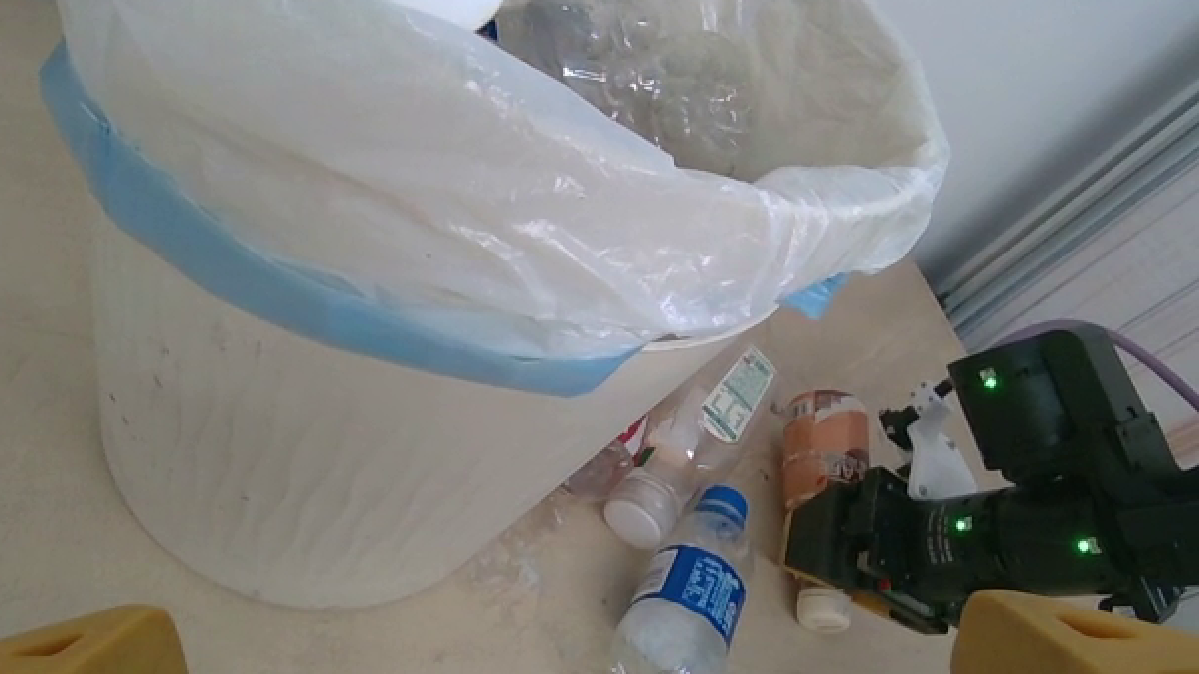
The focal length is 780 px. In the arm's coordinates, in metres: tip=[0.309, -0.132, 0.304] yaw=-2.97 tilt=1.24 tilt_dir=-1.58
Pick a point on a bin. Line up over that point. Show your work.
Bin: pixel (285, 456)
Going straight down, the gripper lands: below the image
Error right in the image ≈ -0.026 m
Error up in the image ≈ 0.101 m
Image right, in the arm's axes = (cos(yaw), sin(yaw)) = (cos(-2.97), sin(-2.97)) = (-0.985, -0.171)
Image up, in the arm's axes = (-sin(yaw), cos(yaw)) = (0.171, -0.985)
Move = error right * image right + error up * image up = -0.026 * (-0.985, -0.171) + 0.101 * (0.171, -0.985) = (0.043, -0.095) m
Goal = tip + move = (0.309, -0.132) + (0.043, -0.095) = (0.352, -0.227) m
Distance to move = sqrt(0.043^2 + (-0.095)^2) = 0.104 m
Already lined up (within 0.02 m)? 0.104 >= 0.02, so no
